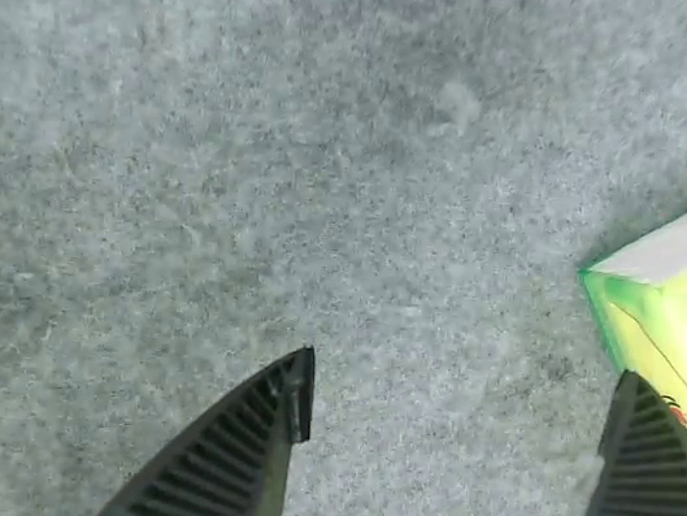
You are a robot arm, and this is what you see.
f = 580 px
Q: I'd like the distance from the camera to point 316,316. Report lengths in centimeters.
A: 25.5
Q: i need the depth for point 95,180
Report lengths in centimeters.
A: 24.1
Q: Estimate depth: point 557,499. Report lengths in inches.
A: 10.9
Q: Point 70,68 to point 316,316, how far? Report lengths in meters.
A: 0.137
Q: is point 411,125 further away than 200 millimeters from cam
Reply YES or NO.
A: YES.
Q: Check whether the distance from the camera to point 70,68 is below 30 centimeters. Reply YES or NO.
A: YES.
